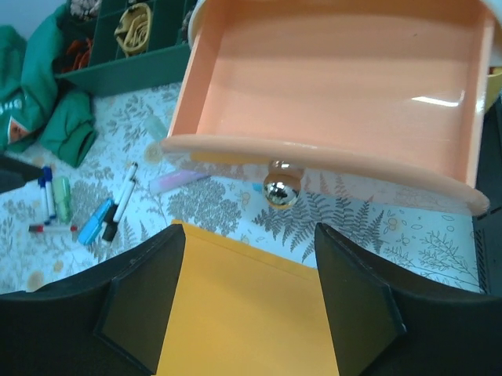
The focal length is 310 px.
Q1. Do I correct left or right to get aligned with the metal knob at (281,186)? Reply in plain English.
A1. Relative to the end effector, the metal knob at (281,186) falls on the right.

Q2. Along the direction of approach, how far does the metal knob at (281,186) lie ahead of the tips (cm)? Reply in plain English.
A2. The approach depth from the fingertips to the metal knob at (281,186) is about 3.5 cm.

